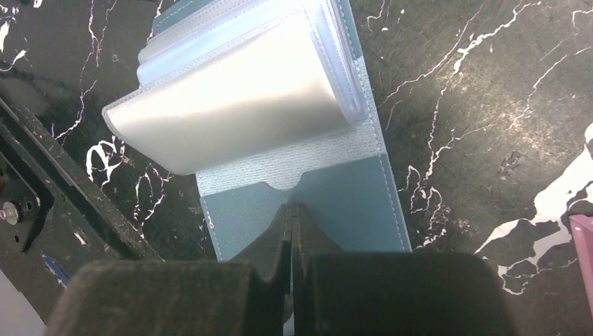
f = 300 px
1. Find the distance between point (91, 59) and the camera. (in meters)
0.195 m
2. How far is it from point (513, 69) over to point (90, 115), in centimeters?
23.9 cm
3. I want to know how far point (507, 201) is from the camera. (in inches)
4.8 in
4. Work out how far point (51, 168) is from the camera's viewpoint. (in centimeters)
23.4 cm
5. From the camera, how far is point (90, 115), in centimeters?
20.3 cm
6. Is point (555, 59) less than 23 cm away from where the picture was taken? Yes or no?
Yes
